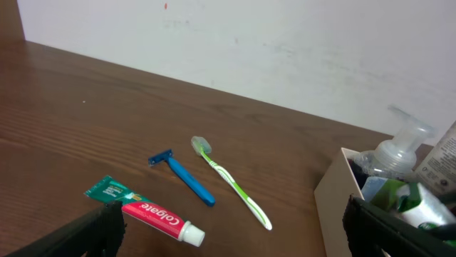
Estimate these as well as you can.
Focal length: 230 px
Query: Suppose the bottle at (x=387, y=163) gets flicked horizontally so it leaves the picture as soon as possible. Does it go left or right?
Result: Right.
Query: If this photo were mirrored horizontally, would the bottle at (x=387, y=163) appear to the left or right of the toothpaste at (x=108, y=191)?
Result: Left.
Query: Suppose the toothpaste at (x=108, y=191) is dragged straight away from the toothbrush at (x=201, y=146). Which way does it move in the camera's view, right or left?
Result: Left.
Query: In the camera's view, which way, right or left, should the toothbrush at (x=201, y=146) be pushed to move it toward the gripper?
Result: Right.
